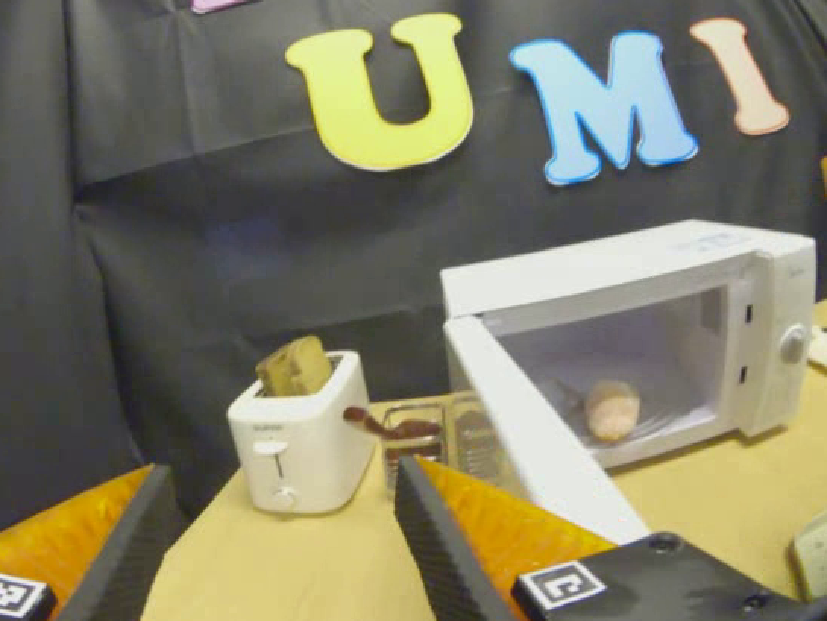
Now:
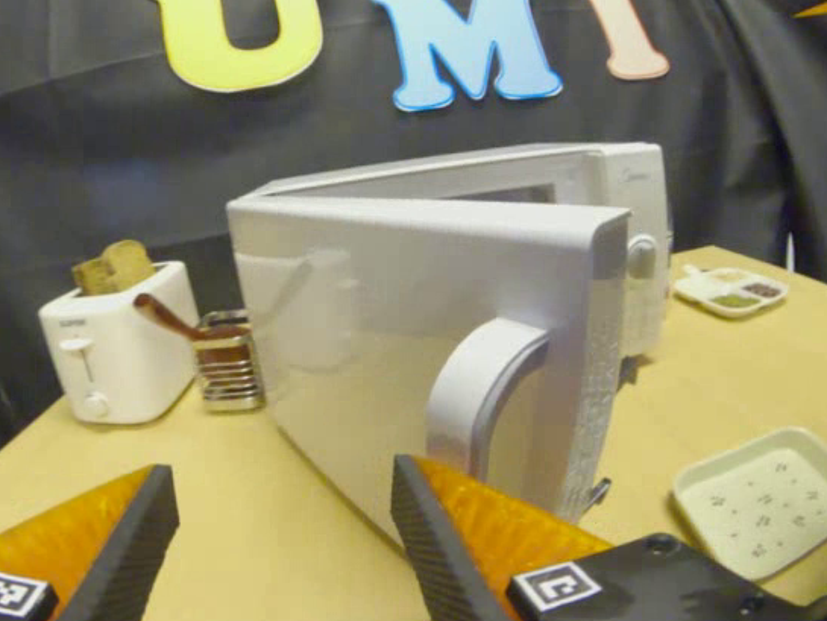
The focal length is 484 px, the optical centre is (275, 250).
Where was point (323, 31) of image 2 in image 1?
[473, 102]
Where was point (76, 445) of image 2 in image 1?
[260, 534]
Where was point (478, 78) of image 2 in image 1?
[622, 145]
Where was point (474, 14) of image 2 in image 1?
[612, 76]
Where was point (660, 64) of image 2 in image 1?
[781, 116]
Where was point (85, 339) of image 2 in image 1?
[280, 442]
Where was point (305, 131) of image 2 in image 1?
[460, 209]
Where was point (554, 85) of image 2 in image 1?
[690, 148]
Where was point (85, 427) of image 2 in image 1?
[266, 515]
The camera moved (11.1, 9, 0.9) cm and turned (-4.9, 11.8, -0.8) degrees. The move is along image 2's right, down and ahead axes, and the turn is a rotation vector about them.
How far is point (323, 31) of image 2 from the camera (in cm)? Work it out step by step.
In image 1: (473, 102)
Lens distortion: too large to triangulate
Estimated depth: about 81.8 cm
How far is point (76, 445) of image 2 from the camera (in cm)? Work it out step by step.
In image 1: (260, 534)
Lens distortion: too large to triangulate
Estimated depth: about 49.0 cm
